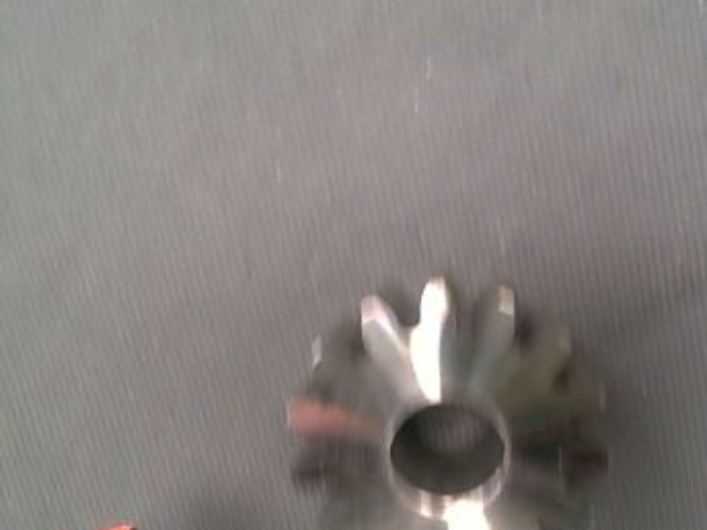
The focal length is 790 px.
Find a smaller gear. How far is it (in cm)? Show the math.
Position in the image: (453, 450)
Opposite edges: (305, 440), (601, 440)
Size in pixels = 601 - 305 = 296 px
Physical size: about 3.8 cm
Depth = focal length * physical size / size in pixels = 790 * 3.8 / 296 = 10.1 cm
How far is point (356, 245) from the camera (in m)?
0.120
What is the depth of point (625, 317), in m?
0.122
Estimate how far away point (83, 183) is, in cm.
11.8
